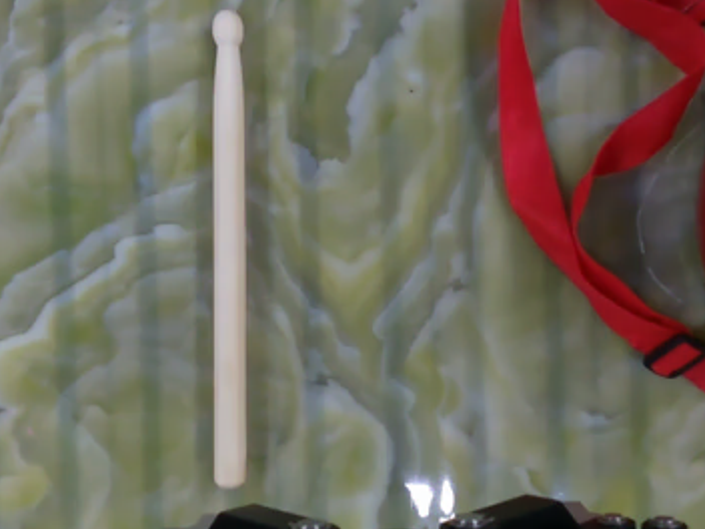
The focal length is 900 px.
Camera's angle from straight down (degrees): 2
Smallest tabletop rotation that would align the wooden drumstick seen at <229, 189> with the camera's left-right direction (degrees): 90
